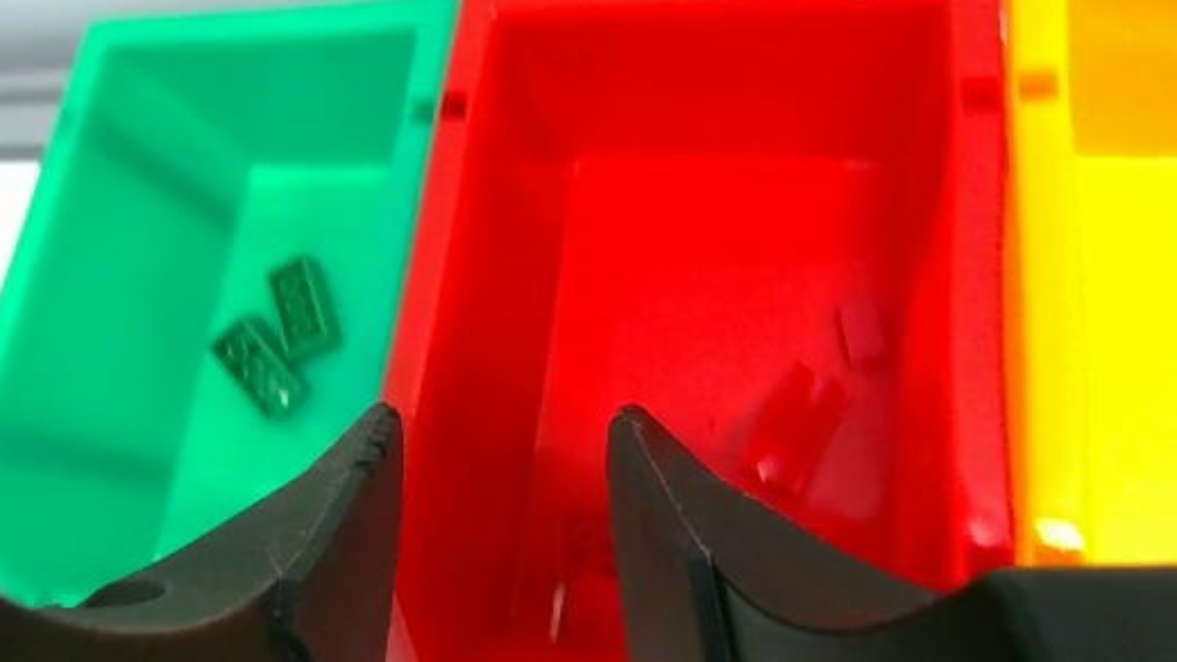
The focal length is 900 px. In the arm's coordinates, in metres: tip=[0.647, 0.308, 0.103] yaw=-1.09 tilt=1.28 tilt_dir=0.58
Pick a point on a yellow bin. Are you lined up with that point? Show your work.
Yellow bin: pixel (1119, 241)
Going straight down, the gripper lands at: (632, 524)
Gap right in the picture ≈ 0.130 m
Gap up in the picture ≈ 0.062 m
Picture right, in the arm's axes = (cos(yaw), sin(yaw)) = (cos(-1.09), sin(-1.09)) = (0.462, -0.887)
Picture up, in the arm's axes = (-sin(yaw), cos(yaw)) = (0.887, 0.462)
Move = gap right × picture right + gap up × picture up = 0.130 × (0.462, -0.887) + 0.062 × (0.887, 0.462) = (0.115, -0.087) m
Goal = tip + move = (0.647, 0.308) + (0.115, -0.087) = (0.762, 0.221) m
Distance to move = √(0.115² + (-0.087)²) = 0.144 m
Lined up (within 0.02 m)? 0.144 ≥ 0.02, so no
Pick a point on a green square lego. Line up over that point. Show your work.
Green square lego: pixel (295, 282)
Going straight down, the gripper lands at: (632, 524)
Gap right in the picture ≈ -0.102 m
Gap up in the picture ≈ 0.080 m
Picture right, in the arm's axes = (cos(yaw), sin(yaw)) = (cos(-1.09), sin(-1.09)) = (0.462, -0.887)
Picture up, in the arm's axes = (-sin(yaw), cos(yaw)) = (0.887, 0.462)
Move = gap right × picture right + gap up × picture up = -0.102 × (0.462, -0.887) + 0.080 × (0.887, 0.462) = (0.024, 0.127) m
Goal = tip + move = (0.647, 0.308) + (0.024, 0.127) = (0.671, 0.435) m
Distance to move = √(0.024² + 0.127²) = 0.129 m
Lined up already (within 0.02 m)? 0.129 ≥ 0.02, so no
